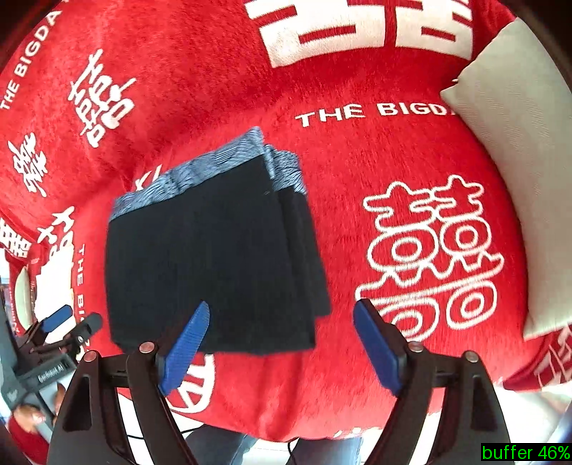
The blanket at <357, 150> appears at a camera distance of 231mm.
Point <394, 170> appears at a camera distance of 214mm.
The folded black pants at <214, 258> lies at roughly 180mm from the camera.
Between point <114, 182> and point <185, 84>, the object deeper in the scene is point <114, 182>.
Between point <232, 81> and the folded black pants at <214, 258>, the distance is 233mm.
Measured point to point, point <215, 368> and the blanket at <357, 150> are 309mm apart.
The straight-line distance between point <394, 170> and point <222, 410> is 365mm.
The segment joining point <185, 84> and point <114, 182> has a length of 296mm.
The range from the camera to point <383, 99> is 236mm.
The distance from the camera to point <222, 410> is 224mm.
